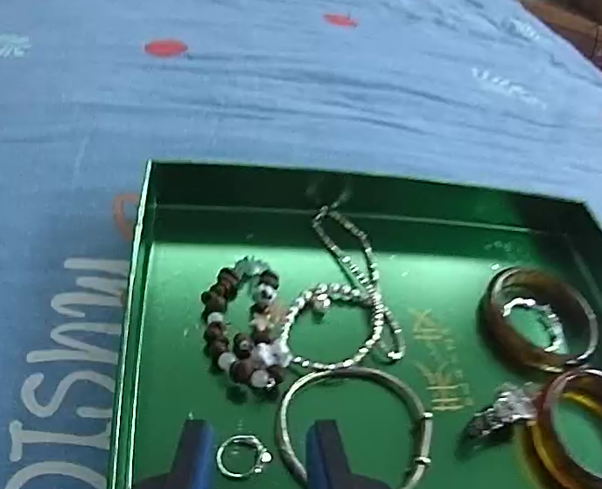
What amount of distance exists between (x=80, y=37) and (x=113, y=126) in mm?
197

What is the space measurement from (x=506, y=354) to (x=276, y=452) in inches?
5.54

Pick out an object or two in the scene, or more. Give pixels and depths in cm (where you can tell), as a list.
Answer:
- bead bracelet (241, 334)
- silver bangle (355, 429)
- chain necklace (355, 263)
- green tray (128, 367): 21.0 cm

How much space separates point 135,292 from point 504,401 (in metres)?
0.178

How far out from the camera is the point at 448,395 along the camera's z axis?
0.816 feet

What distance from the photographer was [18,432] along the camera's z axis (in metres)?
0.194

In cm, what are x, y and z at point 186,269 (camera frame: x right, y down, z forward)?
(-6.0, 1.3, 28.0)

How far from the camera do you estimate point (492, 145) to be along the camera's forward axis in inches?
18.21

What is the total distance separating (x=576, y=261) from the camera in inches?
13.72

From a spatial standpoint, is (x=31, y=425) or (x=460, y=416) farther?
(x=460, y=416)

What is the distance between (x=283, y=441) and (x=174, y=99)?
0.298m

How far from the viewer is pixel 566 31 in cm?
139.9

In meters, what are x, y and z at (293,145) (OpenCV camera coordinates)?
(-0.005, -0.073, 0.390)

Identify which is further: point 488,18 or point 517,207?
point 488,18

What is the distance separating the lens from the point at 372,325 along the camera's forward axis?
0.273 m

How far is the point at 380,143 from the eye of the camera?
1.374 ft

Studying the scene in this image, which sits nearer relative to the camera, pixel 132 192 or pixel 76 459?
pixel 76 459

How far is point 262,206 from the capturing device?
12.65 inches
